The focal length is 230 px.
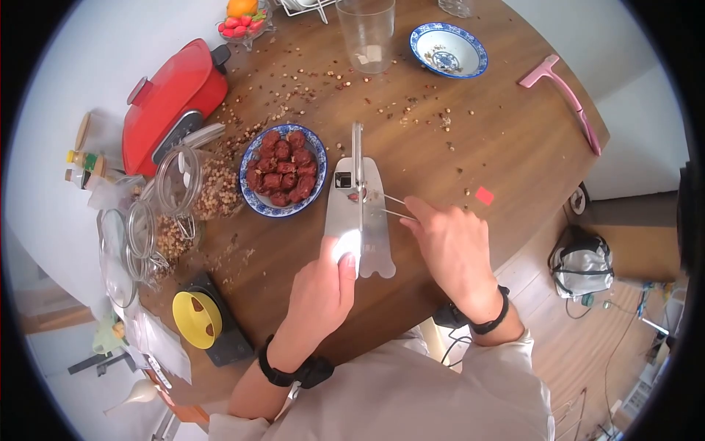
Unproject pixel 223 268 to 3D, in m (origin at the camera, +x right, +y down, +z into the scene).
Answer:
(-0.247, 0.093, 0.379)

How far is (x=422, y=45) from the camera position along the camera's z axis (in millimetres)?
324

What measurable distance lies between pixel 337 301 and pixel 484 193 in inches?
11.11

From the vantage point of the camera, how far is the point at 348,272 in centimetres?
23.8

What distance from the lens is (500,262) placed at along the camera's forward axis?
1.051 ft

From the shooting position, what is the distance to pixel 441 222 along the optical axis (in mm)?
212

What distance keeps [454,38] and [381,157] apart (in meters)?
0.312

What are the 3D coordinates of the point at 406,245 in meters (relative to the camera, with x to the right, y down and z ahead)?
(0.086, 0.040, 0.344)

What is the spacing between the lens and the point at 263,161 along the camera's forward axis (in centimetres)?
30.7

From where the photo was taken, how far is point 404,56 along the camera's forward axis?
0.337 m

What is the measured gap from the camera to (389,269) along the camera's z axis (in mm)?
340

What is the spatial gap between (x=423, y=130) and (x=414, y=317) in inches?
12.14

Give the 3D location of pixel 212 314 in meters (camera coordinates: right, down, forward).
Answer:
(-0.243, 0.165, 0.314)

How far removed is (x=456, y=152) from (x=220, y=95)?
0.468 meters

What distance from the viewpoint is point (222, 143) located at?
0.383 m

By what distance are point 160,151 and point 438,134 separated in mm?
543

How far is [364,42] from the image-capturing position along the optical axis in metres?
0.327
